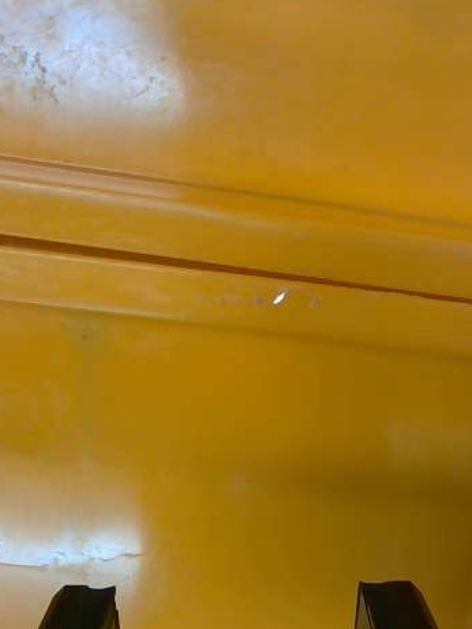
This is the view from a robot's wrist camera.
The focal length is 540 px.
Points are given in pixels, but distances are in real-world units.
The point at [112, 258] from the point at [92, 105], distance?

I get 8.1 centimetres.

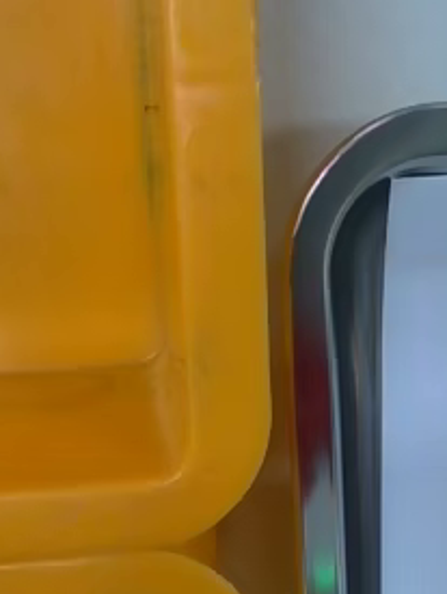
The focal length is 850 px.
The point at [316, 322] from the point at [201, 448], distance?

I get 5.3 centimetres.

